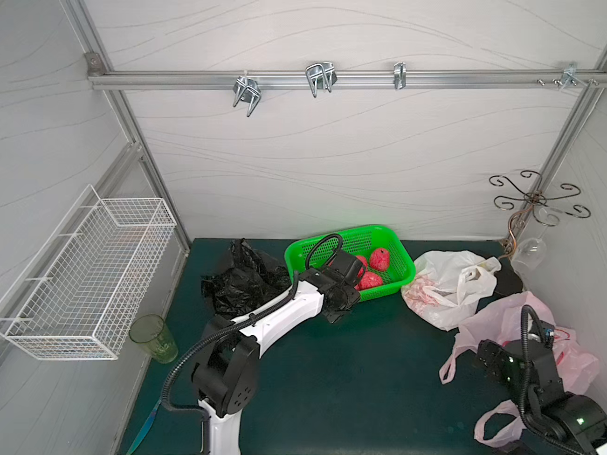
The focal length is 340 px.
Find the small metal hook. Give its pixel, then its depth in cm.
(399, 78), 80.2 cm
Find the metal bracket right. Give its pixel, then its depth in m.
(569, 74), 0.782 m
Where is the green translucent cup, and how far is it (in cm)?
(150, 329), 85.7 cm
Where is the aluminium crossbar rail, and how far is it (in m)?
(97, 79), 0.786 m
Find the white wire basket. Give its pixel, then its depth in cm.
(79, 298), 69.6 cm
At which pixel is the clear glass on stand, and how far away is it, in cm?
(532, 251), 89.2 cm
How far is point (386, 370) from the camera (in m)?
0.92
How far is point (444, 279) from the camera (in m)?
1.04
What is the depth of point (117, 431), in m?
0.87
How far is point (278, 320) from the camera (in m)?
0.56
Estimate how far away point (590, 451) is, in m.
0.46
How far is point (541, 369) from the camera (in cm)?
52.4
